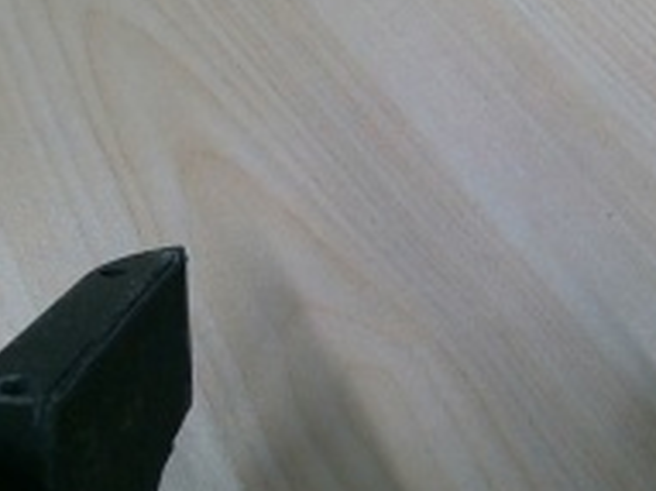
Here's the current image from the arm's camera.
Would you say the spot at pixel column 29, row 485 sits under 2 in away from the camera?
no
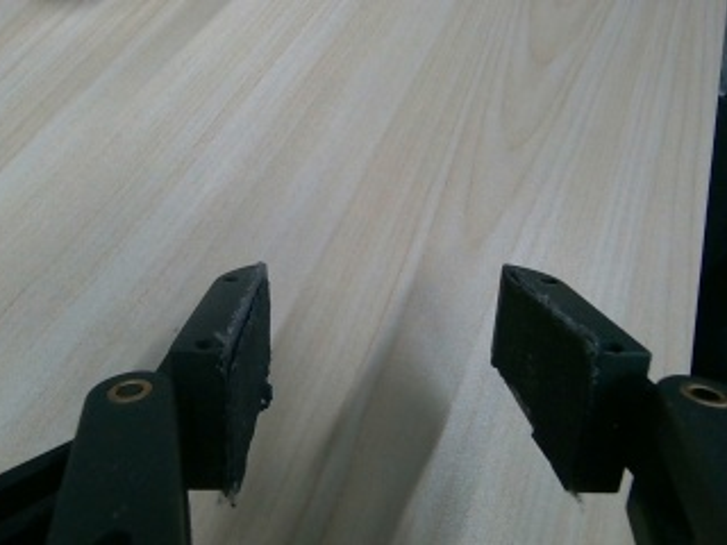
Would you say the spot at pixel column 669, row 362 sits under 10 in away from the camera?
yes
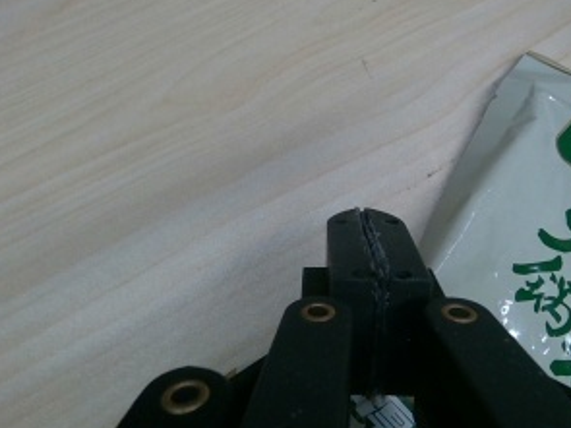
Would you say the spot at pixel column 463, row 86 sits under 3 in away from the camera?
no
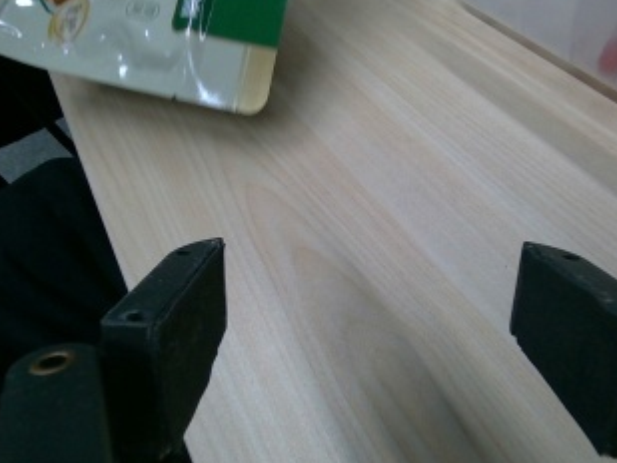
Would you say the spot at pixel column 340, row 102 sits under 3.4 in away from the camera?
no
